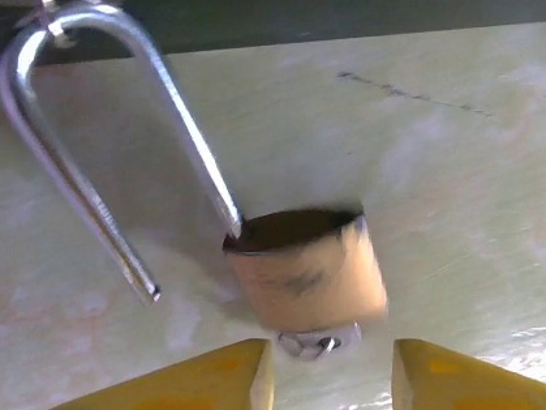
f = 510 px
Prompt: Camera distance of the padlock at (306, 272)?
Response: 10.9 cm

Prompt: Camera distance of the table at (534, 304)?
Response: 12.0 cm

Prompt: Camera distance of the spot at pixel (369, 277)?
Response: 11.4 cm

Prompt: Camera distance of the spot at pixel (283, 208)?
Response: 12.9 cm

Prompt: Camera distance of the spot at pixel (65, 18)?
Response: 8.0 cm

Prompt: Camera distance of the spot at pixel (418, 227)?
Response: 12.3 cm

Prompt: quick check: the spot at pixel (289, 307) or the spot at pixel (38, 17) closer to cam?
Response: the spot at pixel (38, 17)

